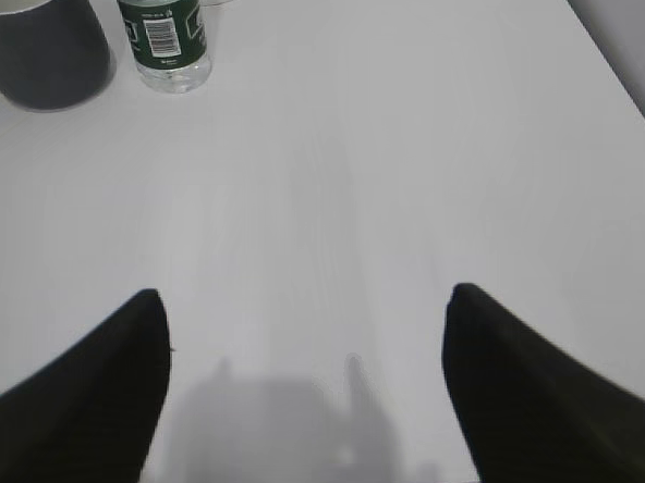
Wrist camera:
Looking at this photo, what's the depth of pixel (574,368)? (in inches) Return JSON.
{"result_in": 3.4}

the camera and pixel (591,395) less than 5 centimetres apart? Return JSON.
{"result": false}

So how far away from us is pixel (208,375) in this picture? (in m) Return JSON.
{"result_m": 0.289}

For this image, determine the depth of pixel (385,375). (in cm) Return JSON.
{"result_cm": 29.1}

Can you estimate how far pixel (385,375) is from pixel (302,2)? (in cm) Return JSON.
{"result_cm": 35.1}

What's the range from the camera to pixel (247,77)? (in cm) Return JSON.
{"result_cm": 42.0}

